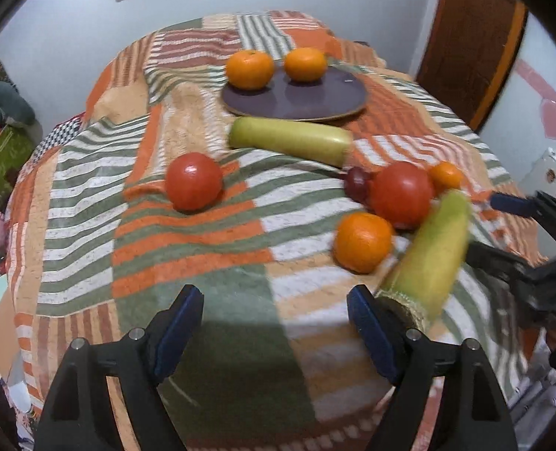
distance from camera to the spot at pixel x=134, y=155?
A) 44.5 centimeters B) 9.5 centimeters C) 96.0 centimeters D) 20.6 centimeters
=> D
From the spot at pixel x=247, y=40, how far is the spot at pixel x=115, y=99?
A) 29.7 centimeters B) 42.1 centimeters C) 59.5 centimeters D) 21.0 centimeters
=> A
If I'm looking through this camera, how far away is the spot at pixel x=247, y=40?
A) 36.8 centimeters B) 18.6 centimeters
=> A
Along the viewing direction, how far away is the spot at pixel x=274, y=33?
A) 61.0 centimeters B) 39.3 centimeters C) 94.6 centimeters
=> B
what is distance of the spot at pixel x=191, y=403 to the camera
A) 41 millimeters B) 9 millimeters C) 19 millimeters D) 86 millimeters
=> D
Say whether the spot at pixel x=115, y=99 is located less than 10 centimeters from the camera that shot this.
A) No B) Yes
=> A
